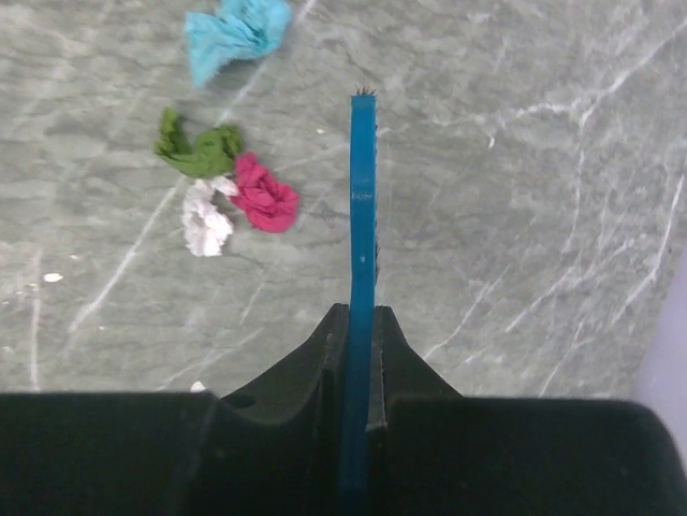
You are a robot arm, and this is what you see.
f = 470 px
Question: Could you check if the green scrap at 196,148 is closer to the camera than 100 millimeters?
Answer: No

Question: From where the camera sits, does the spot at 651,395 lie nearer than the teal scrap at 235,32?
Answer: No

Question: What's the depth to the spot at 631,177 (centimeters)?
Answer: 38.8 centimeters

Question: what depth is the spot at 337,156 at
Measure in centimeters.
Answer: 29.9 centimeters

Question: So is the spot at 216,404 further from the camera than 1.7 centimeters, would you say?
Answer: Yes

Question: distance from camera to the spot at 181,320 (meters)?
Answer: 0.295 meters

